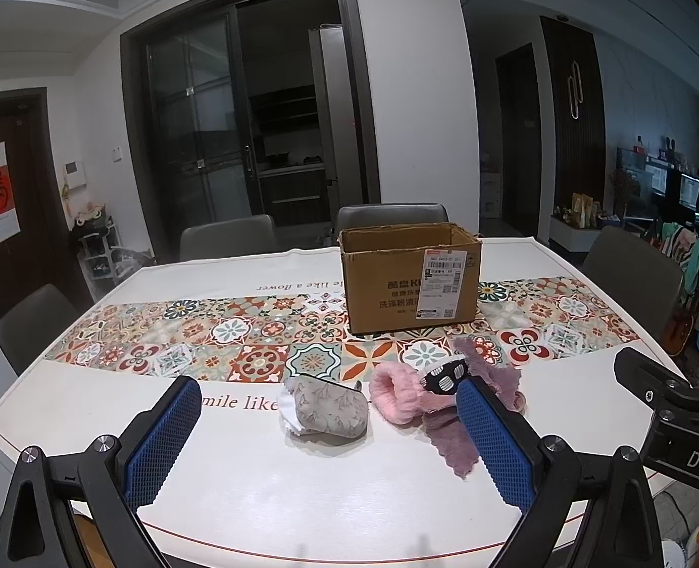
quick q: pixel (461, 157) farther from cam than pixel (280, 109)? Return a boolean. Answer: False
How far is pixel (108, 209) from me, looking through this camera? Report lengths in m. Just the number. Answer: 1.68
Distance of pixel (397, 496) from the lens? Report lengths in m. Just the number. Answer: 0.27
